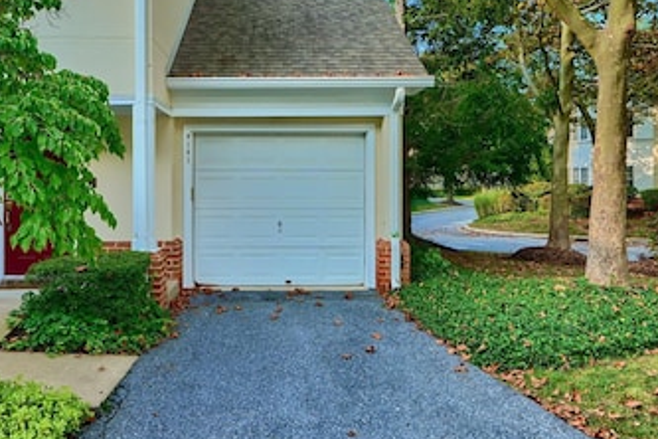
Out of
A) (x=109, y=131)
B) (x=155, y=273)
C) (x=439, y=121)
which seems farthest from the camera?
(x=439, y=121)

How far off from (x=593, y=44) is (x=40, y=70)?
275 inches

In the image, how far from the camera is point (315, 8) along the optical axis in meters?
9.10

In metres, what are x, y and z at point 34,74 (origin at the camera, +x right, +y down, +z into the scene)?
(-1.95, -0.96, 3.22)

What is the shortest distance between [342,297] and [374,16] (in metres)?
4.86

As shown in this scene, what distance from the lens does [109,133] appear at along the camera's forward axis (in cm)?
355

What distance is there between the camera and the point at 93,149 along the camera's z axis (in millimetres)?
3215

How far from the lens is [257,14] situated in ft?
28.9

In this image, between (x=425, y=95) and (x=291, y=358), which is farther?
(x=425, y=95)

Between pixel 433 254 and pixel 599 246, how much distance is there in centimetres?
273

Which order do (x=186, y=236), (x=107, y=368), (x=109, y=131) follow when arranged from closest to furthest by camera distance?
1. (x=109, y=131)
2. (x=107, y=368)
3. (x=186, y=236)

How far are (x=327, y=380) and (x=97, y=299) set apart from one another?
259 centimetres

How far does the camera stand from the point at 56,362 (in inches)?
194

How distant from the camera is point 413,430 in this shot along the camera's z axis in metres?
4.14

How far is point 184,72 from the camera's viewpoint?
23.7 ft

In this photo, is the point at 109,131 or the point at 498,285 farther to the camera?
the point at 498,285

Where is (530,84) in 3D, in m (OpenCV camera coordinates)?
(4.92, -3.41, 13.05)

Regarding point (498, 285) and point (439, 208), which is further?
point (439, 208)

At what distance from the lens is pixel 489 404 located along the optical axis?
181 inches

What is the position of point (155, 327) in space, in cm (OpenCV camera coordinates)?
(-190, 113, 574)

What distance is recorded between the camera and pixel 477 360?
544 centimetres

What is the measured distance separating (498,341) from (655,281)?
447cm

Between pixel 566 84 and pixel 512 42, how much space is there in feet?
7.31
